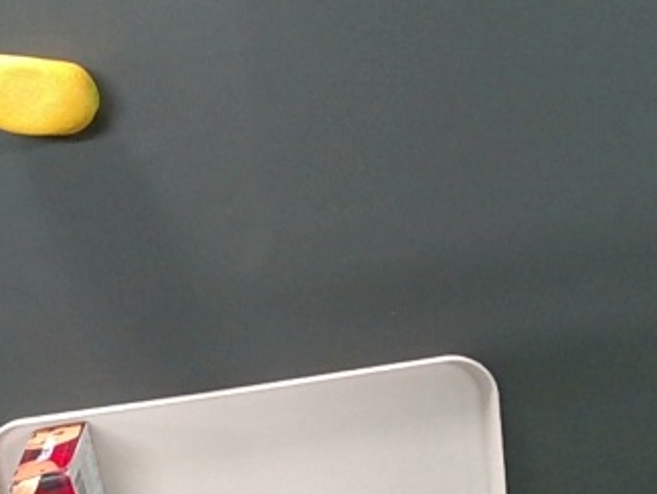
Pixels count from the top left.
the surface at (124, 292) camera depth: 21.4 inches.
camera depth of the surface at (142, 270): 21.3 inches.
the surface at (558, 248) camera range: 22.4 inches.
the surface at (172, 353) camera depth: 21.8 inches.
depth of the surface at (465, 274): 22.3 inches.
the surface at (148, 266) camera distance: 21.3 inches.
